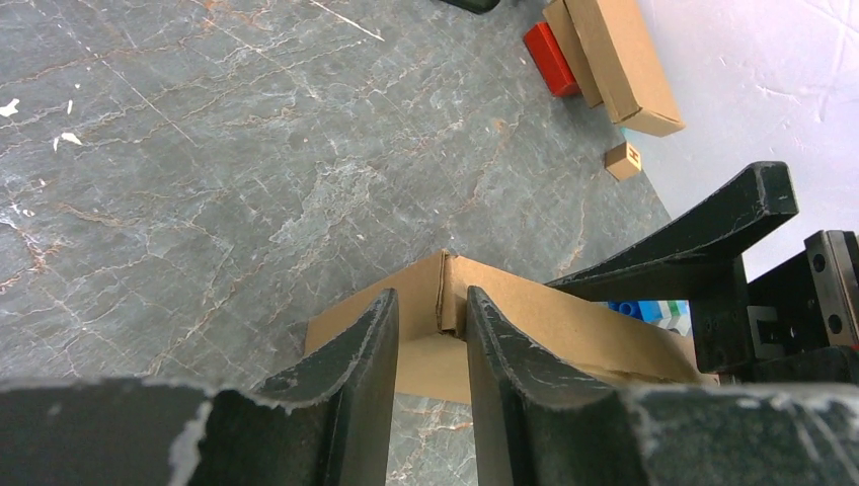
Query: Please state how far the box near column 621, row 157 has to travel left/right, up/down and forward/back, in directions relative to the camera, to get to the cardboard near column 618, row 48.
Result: left by 3.1 centimeters; up by 10.2 centimeters; back by 6.8 centimeters
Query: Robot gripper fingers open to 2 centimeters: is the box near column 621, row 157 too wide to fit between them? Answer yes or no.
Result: yes
